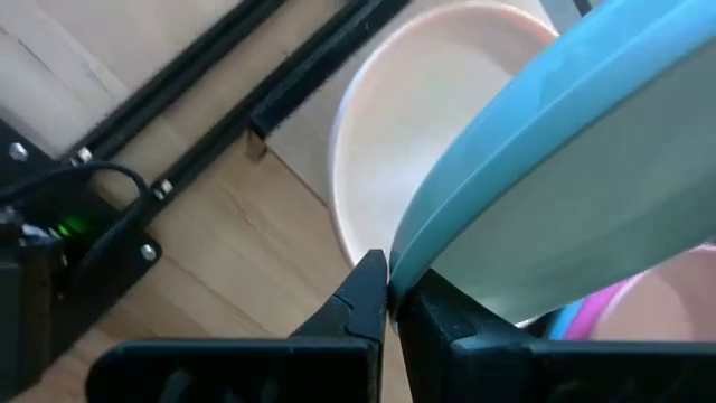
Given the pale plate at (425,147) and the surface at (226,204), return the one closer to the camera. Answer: I'd say the pale plate at (425,147).
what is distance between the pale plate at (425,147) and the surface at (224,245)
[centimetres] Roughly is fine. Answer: I'd say 21 centimeters.
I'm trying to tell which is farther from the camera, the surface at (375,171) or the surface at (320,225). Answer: The surface at (320,225) is deeper.
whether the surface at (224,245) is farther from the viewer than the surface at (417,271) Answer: yep
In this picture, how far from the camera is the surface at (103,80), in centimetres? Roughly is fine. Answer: It's roughly 28 centimeters from the lens.
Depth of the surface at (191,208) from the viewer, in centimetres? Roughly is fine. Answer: It's about 31 centimeters away.
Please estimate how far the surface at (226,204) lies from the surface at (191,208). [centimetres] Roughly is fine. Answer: They're about 3 centimeters apart.
